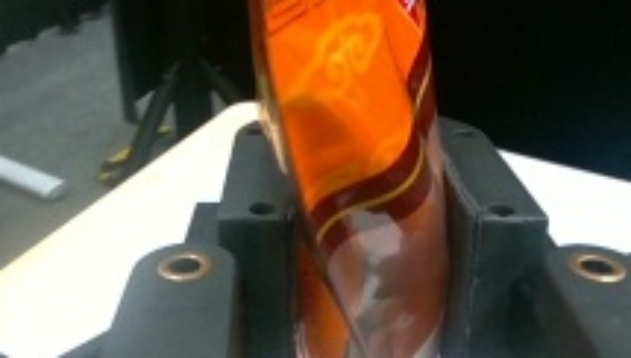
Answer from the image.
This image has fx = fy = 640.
I need the depth offset of the spot at pixel [523, 36] relative to the spot at pixel [450, 239], please. A rough figure will do. Reply in plain English. Around 822 millimetres, I think.
Distance from camera: which is greater, the spot at pixel [603, 306] or the spot at pixel [7, 4]? Reply in plain English. The spot at pixel [7, 4], it's more distant.
Camera distance of the spot at pixel [362, 294]? A rough figure will do. Reply in plain English. Close to 81 millimetres.
Estimate the camera's range to the spot at pixel [104, 24]. A rough figure will do. Reply in plain English. The spot at pixel [104, 24] sits about 2664 millimetres away.
How far does the camera sit from the spot at pixel [341, 183]? A rough figure will do. Reply in plain English. It's roughly 75 millimetres from the lens.
Give an estimate of the distance between the spot at pixel [7, 4] and the spot at pixel [450, 239]. A rough figure will do. Reply in plain English. The distance is about 2539 millimetres.
Not the pixel distance, the real one: how far is the spot at pixel [341, 183] from the spot at pixel [523, 36]? A rough figure will do. Reply in plain English. roughly 906 millimetres
